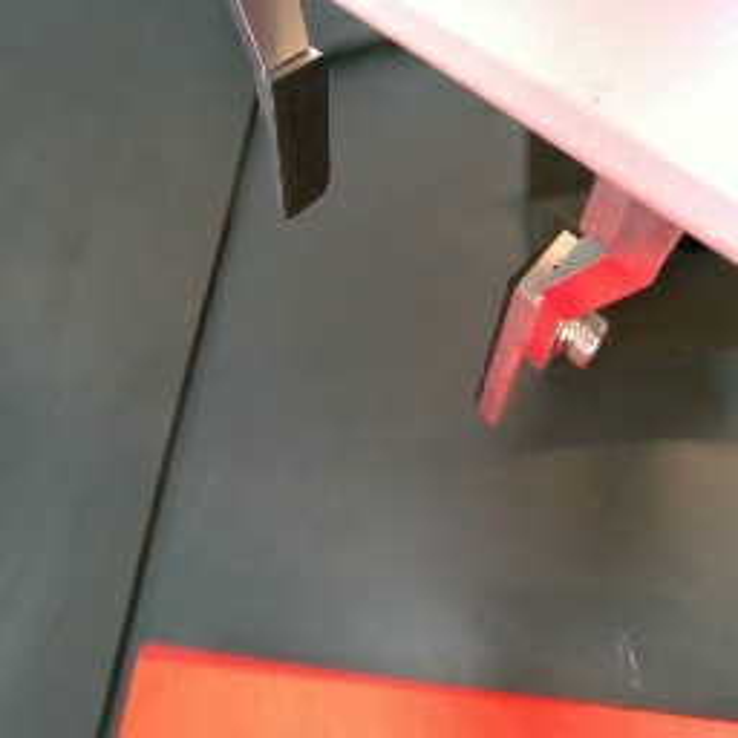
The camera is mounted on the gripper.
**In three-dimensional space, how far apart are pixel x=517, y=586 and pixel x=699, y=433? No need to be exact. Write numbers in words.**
Nine centimetres

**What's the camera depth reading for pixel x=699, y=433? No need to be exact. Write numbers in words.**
Twenty centimetres

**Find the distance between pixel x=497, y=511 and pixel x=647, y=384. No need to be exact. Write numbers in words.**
Eight centimetres

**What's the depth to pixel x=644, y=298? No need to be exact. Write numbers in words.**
Twenty-two centimetres

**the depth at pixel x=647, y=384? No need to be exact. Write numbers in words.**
Twenty-one centimetres

